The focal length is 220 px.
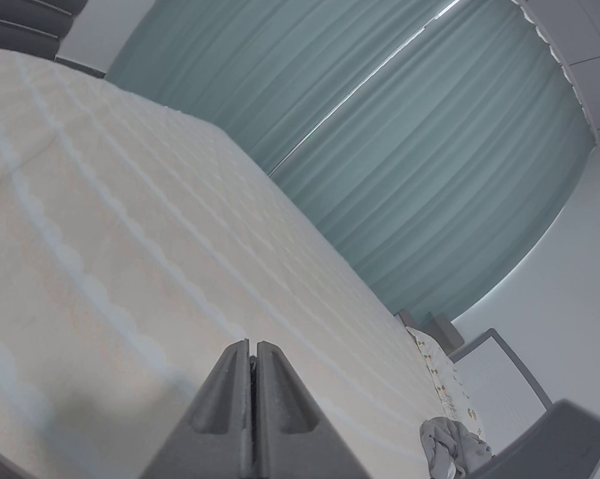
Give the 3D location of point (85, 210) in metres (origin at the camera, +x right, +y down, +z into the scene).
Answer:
(-0.180, -0.025, 0.134)

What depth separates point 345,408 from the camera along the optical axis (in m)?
0.258

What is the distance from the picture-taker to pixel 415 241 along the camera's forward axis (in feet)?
4.591

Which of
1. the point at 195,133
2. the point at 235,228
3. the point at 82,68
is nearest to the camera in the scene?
the point at 235,228

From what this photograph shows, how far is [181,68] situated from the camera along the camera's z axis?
112.6 centimetres

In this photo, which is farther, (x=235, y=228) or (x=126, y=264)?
(x=235, y=228)

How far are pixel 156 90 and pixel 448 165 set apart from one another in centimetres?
200.4

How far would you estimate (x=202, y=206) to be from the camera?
1.029 ft

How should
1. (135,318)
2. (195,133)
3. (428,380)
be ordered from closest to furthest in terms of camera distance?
1. (135,318)
2. (195,133)
3. (428,380)

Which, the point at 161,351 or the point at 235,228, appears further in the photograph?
the point at 235,228

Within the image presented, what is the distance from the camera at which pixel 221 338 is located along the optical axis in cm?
18.2

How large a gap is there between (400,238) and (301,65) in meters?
1.203

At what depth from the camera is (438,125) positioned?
118.1cm

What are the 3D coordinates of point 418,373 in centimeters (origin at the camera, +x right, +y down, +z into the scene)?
(46.7, 50.2, 75.2)

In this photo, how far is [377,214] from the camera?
1.361 metres

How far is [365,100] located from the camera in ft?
3.827

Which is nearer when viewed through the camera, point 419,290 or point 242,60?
point 242,60

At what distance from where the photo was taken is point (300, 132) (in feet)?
4.067

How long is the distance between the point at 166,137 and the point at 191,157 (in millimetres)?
69

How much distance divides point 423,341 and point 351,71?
1.562m

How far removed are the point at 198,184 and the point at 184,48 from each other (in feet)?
4.981

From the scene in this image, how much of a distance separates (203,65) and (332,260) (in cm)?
143.5

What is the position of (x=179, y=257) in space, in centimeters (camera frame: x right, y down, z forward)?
(-12.1, 1.9, 20.5)
